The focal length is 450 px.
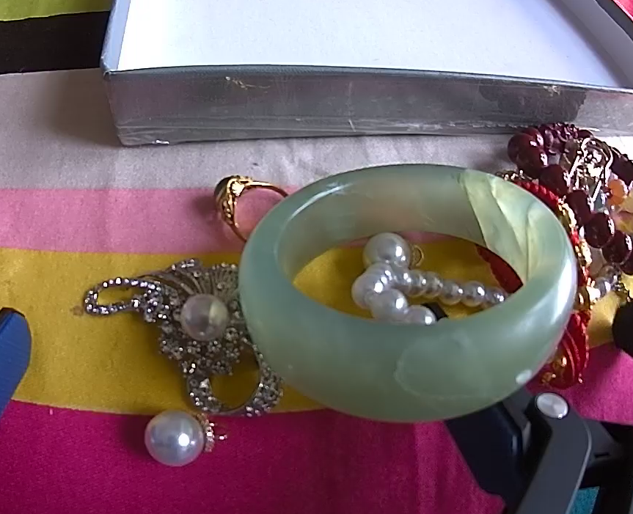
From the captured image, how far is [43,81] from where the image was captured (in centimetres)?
14.5

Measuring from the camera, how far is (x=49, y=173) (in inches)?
4.98

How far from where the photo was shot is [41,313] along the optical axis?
10.6 cm

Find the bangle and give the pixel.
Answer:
[405, 291]

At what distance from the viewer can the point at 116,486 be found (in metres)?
0.09

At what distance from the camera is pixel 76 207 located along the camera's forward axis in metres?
0.12

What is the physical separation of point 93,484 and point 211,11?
0.611ft

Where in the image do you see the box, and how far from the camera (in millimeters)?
[368, 108], 141 millimeters

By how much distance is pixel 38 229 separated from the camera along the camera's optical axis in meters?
0.12

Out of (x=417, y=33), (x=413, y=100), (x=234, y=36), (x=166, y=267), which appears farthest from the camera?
(x=417, y=33)

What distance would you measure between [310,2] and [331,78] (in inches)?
3.66

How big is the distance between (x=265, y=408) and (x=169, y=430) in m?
0.02

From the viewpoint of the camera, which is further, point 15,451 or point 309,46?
point 309,46

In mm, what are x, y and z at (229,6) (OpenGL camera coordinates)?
(-36, 112, -179)

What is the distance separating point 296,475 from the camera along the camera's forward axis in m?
0.10

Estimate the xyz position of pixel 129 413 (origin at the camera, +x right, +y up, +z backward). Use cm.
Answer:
(-4.4, -4.0, -10.1)

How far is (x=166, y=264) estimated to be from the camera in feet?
0.40

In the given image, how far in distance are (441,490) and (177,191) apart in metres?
0.12

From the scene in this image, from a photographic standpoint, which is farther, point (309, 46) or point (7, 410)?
point (309, 46)
